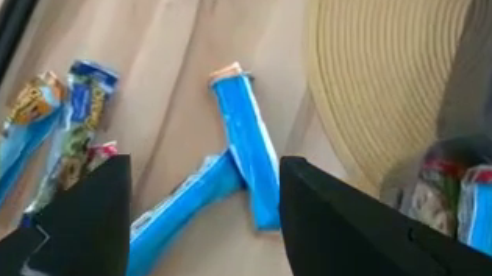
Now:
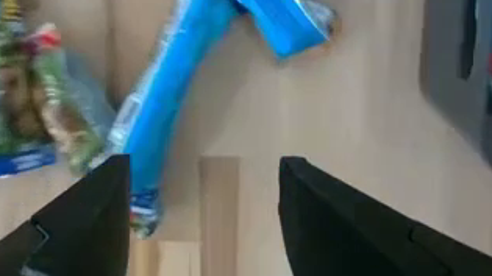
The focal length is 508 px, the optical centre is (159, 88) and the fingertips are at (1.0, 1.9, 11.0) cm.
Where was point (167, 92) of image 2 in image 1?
[173, 219]
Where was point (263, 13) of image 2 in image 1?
[257, 192]
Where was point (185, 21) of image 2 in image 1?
[204, 176]
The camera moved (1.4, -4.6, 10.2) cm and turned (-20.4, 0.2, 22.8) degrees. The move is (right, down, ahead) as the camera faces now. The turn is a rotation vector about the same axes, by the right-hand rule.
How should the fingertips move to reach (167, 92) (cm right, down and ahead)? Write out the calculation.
Match in image 1: (173, 219)
Lens distortion: small
Without the rotation = (173, 219) rotated by (20.4, -0.2, -22.8) degrees = (184, 25)
Shift in y = 25 − 92 = -67 px
Pixels from centre = 25 − 88 = -63 px
Depth = (focal length × move down − pixels from centre × move ahead) / shift = (508 × (-4.6) − (-63) × 10.2) / (-67) = (-2336.8 − (-642.6)) / (-67) = -1694.2 / (-67) = 25.3 cm
Right of the camera = (x − centre x) × depth / focal length = (167 − 159) × 25.3 / 508 = 0.4 cm
Down from the camera = (y − centre y) × depth / focal length = (92 − 88) × 25.3 / 508 = 0.2 cm
From the fingertips = (right, down, depth) − fingertips = (0.4, 0.2, 25.3) − (1.0, 1.9, 11.0) = (-0.6, -1.7, 14.3) cm
If I closed now, would that point be between the fingertips? no
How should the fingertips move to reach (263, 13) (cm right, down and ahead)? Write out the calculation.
Match in image 1: (257, 192)
Lens distortion: small
Without the rotation = (257, 192) rotated by (20.4, -0.2, -22.8) degrees = (252, -32)
Shift in y = -32 − 13 = -45 px
Pixels from centre = -32 − 88 = -120 px
Depth = (focal length × move down − pixels from centre × move ahead) / shift = (508 × (-4.6) − (-120) × 10.2) / (-45) = (-2336.8 − (-1224)) / (-45) = -1112.8 / (-45) = 24.7 cm
Right of the camera = (x − centre x) × depth / focal length = (263 − 159) × 24.7 / 508 = 5.1 cm
Down from the camera = (y − centre y) × depth / focal length = (13 − 88) × 24.7 / 508 = -3.6 cm
From the fingertips = (right, down, depth) − fingertips = (5.1, -3.6, 24.7) − (1.0, 1.9, 11.0) = (4.1, -5.5, 13.7) cm
If I closed now, would that point be between the fingertips? no
